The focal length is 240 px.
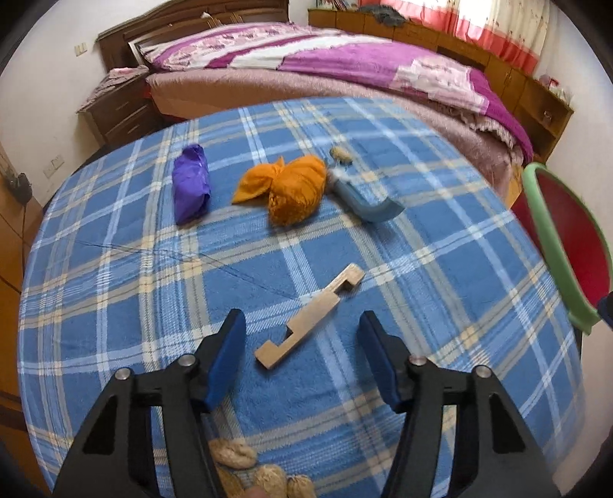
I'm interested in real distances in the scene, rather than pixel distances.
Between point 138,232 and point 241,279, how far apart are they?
0.344 feet

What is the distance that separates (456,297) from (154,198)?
0.838ft

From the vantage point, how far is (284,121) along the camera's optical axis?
246 mm

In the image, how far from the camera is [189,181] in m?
0.158

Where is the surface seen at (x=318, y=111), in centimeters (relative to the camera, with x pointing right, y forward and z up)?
(1.9, 26.3, 18.2)

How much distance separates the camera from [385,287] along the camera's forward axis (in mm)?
138

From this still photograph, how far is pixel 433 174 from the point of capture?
0.660 feet

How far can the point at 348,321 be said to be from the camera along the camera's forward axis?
0.417 feet

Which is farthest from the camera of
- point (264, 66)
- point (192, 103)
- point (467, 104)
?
point (192, 103)

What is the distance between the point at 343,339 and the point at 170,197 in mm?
176

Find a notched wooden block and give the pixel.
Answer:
(310,318)

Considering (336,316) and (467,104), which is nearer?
(336,316)

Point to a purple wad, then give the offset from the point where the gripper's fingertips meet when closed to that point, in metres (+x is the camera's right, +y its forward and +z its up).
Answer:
(190, 183), offset (-0.085, 0.027, 0.087)

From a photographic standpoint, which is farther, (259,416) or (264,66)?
(264,66)

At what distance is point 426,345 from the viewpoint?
11.8 cm

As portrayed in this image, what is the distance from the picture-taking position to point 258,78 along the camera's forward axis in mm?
675

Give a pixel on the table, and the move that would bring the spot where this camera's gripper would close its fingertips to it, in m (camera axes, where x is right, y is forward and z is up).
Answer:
(115,267), offset (-0.147, 0.010, 0.023)

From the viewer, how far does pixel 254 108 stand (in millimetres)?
267

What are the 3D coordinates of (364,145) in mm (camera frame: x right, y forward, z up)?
(63, 219, 111)

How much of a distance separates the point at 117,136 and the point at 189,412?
64.00 inches
